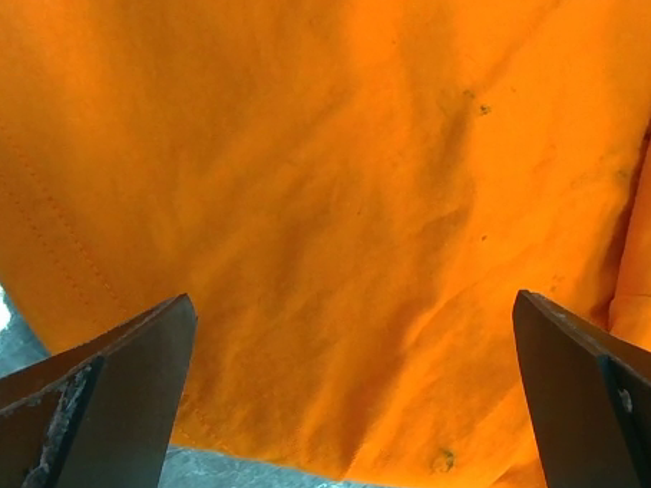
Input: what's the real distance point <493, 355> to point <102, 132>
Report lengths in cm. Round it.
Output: 15 cm.
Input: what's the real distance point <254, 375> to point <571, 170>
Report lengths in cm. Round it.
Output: 14 cm.
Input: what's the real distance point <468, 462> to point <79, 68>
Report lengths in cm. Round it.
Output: 17 cm.
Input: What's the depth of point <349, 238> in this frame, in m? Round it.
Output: 0.18 m.
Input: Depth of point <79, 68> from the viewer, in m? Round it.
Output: 0.14 m.
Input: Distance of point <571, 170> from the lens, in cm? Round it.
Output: 21 cm.
